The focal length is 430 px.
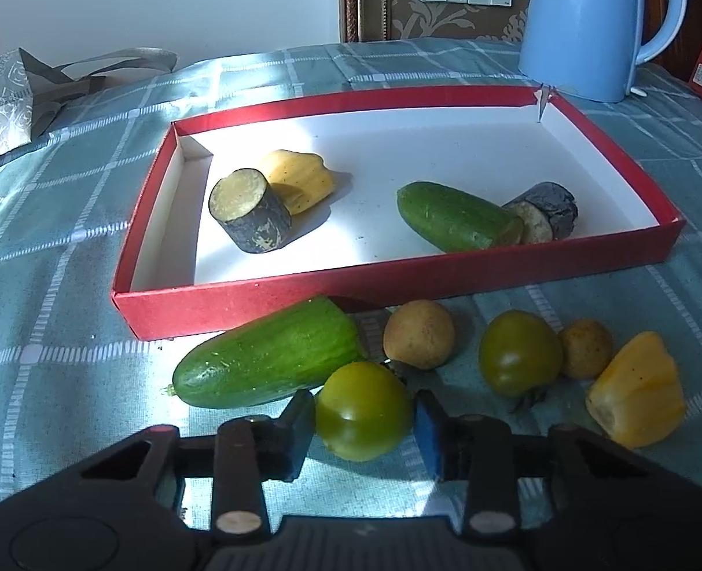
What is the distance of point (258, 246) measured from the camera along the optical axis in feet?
0.735

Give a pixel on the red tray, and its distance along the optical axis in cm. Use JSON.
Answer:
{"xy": [397, 279], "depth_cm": 18.9}

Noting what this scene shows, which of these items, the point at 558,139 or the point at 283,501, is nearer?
the point at 283,501

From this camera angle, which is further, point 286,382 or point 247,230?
point 247,230

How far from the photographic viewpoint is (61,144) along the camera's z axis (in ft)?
1.229

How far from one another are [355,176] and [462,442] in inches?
8.49

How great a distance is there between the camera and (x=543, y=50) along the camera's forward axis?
0.425 m

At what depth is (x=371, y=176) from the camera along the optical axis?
0.280 meters

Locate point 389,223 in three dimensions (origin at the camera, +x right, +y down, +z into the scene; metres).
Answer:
(0.022, -0.036, 0.246)

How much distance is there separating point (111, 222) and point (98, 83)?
464mm

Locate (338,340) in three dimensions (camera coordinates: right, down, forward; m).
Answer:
(-0.005, 0.020, 0.160)

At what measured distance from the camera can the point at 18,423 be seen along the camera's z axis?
151 mm

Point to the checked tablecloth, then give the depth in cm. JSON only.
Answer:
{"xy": [32, 355], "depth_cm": 18.0}

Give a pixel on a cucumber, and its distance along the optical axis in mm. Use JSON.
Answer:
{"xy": [269, 358], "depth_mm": 156}

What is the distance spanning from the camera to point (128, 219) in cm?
26.3

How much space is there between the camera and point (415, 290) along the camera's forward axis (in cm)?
19.8

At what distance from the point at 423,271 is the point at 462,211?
1.65 inches

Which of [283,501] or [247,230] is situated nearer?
[283,501]

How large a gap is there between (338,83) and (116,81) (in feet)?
1.203

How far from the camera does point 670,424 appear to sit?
139 millimetres

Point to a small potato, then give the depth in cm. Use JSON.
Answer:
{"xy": [419, 334], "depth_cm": 16.8}
